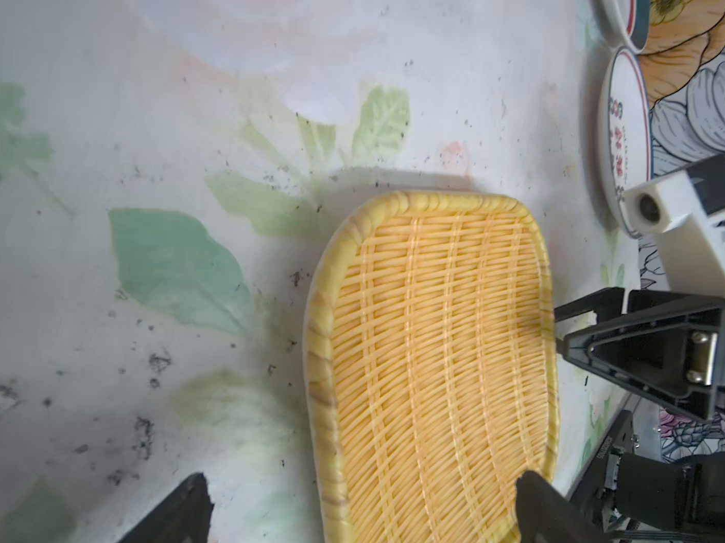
Question: What forward advance puts the fingertips level with the yellow woven plate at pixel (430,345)? Measure in metres. Roughly is fine.
Answer: 0.09 metres

Question: Before grasping the yellow woven plate, does the gripper need to go left? Answer yes or no.
Answer: no

